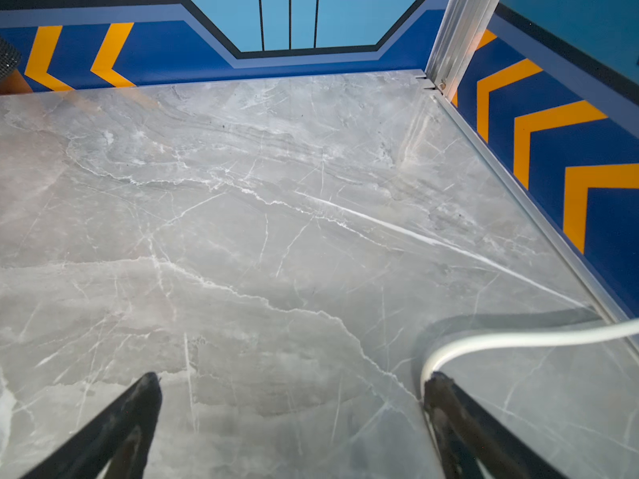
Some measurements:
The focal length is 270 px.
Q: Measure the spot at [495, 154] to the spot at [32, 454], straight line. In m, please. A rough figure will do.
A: 0.50 metres
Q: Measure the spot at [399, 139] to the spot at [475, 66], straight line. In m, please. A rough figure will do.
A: 0.20 metres
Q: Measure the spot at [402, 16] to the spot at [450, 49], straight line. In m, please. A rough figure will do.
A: 0.08 metres
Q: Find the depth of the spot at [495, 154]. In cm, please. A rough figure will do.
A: 38 centimetres
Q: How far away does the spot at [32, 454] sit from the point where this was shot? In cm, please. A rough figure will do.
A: 13 centimetres
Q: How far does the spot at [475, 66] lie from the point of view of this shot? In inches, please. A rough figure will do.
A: 15 inches
